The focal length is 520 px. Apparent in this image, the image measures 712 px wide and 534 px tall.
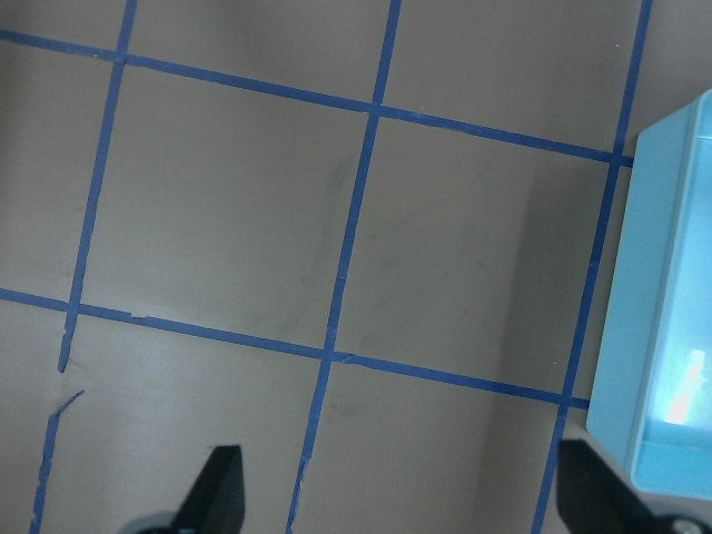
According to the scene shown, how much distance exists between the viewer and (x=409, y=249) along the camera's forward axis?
0.50 metres

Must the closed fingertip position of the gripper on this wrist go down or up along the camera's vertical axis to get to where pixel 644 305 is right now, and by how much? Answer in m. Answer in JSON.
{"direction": "up", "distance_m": 0.025}

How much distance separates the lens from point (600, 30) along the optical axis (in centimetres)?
49.2

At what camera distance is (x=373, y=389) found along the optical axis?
1.656 ft

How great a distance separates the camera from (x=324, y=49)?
487 millimetres

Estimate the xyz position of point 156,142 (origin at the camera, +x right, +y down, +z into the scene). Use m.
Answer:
(-0.191, -0.117, 0.488)

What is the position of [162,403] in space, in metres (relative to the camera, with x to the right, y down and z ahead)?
(-0.189, 0.132, 0.501)

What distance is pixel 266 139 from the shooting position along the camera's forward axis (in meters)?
0.49

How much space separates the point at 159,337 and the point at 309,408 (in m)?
0.16

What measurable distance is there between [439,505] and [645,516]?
441 millimetres

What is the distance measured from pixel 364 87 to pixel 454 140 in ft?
0.33

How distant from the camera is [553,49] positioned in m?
0.49

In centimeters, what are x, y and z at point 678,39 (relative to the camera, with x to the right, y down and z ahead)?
(30.7, -21.9, 49.4)

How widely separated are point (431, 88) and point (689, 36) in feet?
0.84

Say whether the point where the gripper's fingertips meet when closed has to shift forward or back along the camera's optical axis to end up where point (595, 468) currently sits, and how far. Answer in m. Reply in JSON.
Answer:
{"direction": "back", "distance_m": 0.034}

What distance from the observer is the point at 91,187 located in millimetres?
489

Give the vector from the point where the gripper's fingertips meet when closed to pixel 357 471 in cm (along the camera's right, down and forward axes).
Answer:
(-1.2, 14.3, 34.8)

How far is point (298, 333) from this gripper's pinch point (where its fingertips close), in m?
0.35

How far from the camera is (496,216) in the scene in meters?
0.50

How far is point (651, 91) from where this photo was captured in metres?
0.50

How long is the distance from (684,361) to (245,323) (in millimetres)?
432

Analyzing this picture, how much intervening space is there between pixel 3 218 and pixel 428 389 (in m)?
0.44
